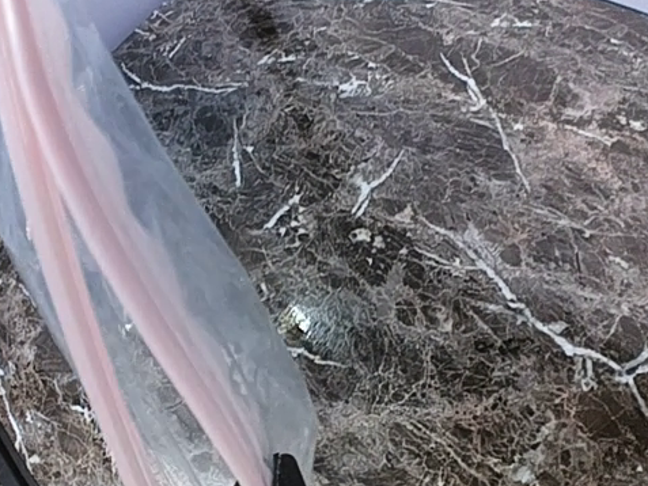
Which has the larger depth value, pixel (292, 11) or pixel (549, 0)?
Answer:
Pixel (292, 11)
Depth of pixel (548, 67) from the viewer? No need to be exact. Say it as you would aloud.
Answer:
Fifteen inches
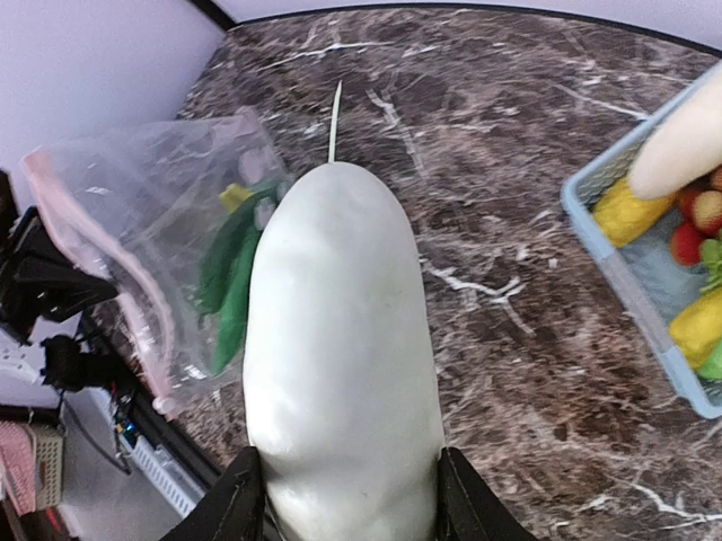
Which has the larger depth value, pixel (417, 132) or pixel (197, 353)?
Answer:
Pixel (417, 132)
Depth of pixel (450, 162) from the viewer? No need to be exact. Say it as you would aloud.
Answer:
Sixteen inches
